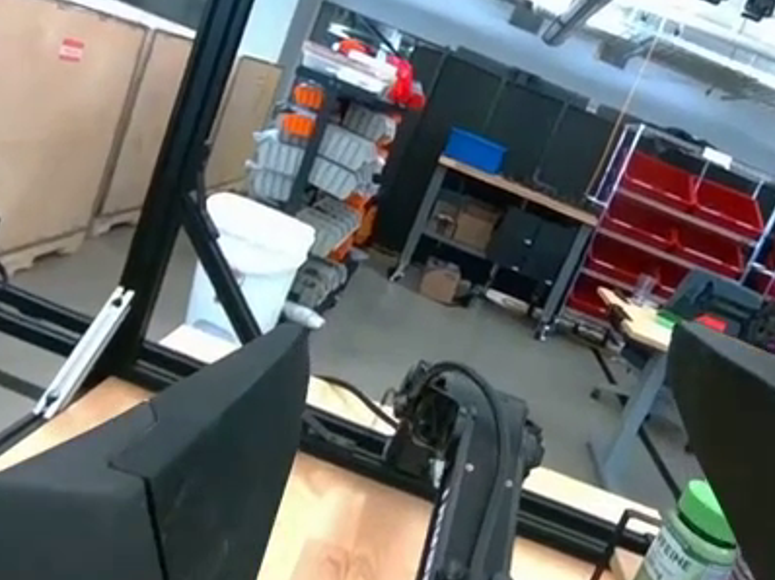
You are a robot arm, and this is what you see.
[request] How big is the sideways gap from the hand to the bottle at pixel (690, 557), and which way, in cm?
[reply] Looks like 17 centimetres right.
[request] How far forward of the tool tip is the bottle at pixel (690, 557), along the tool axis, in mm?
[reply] Approximately 222 millimetres.
